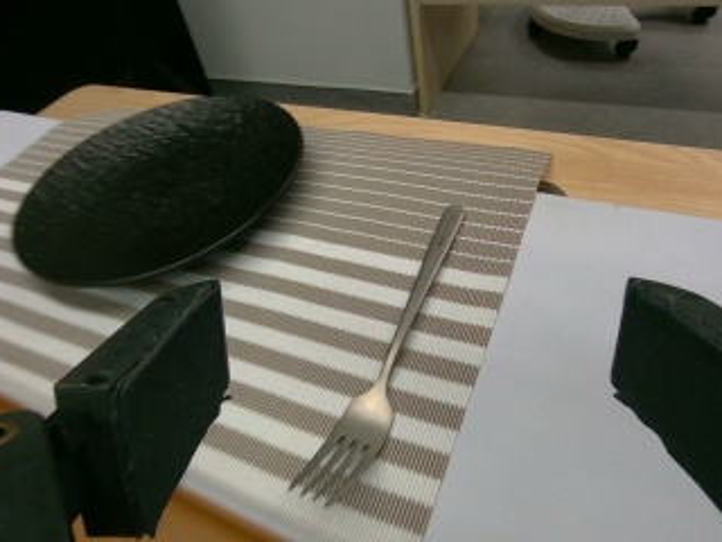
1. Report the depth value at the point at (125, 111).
19.4 inches
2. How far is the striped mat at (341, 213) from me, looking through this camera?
12.7 inches
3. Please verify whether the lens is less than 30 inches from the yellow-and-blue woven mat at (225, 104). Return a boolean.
No yellow-and-blue woven mat in this image
